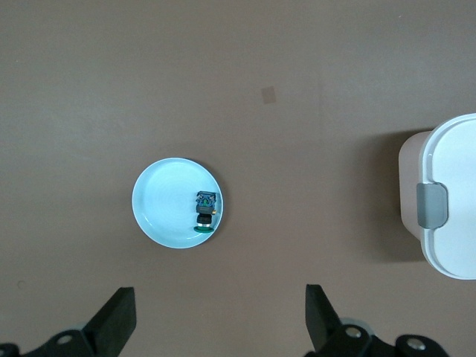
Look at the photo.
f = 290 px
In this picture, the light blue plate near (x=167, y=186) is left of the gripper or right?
That's left.
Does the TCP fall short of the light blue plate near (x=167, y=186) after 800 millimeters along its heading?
no
